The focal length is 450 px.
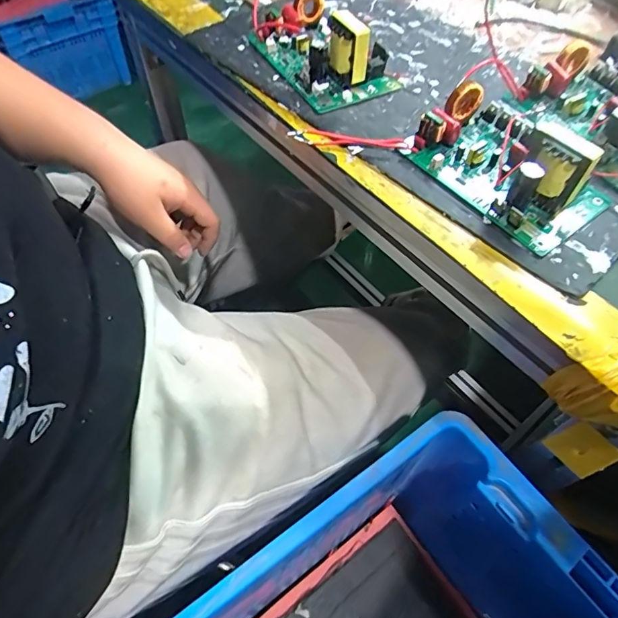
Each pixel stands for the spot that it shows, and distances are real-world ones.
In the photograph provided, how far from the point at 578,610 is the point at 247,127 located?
20.73 inches

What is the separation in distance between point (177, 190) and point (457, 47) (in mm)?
335

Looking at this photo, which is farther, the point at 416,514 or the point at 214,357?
the point at 416,514

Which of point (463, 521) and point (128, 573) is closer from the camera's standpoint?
point (128, 573)

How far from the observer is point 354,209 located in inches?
15.68

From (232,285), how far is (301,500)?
0.489 m

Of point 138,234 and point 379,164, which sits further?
point 138,234

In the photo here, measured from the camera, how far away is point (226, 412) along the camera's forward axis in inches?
13.78

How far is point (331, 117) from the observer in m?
0.408

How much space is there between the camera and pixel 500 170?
0.346 metres

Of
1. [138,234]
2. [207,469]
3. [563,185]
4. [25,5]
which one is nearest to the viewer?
[563,185]

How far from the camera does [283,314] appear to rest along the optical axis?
495mm

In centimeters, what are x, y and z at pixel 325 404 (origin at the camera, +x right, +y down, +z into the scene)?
(1.5, 8.8, 41.2)

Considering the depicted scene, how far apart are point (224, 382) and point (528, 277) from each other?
24.0 centimetres

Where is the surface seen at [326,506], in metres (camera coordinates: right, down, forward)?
(0.014, 0.154, 0.350)

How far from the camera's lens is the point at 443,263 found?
0.329 meters

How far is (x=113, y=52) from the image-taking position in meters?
1.675

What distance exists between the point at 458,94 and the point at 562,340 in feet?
0.716

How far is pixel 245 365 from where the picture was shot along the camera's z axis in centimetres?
37.7

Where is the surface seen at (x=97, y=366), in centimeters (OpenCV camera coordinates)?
(-14.0, 3.8, 30.3)

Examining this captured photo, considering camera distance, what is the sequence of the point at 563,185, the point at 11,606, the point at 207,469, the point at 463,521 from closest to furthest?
the point at 11,606
the point at 563,185
the point at 207,469
the point at 463,521

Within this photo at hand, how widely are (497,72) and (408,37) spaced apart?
4.81 inches

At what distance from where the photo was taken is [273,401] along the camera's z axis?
0.368 metres
